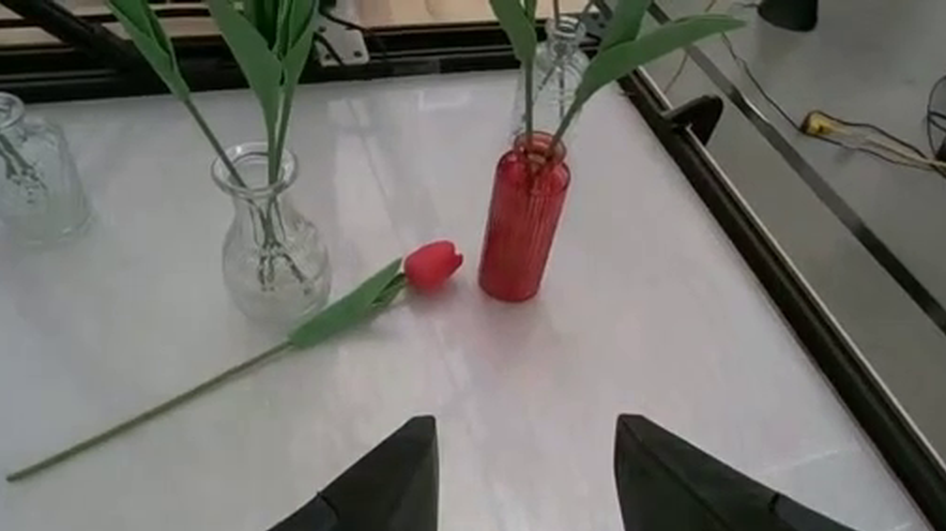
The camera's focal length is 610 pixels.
Question: Which should a helper touch first if told to work through the objects from right to left in this photo, the long leaf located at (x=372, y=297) or the red vase?
Answer: The red vase.

Question: Looking from the camera, on which side of the long leaf would you find the red vase, right or left?
Answer: Right.

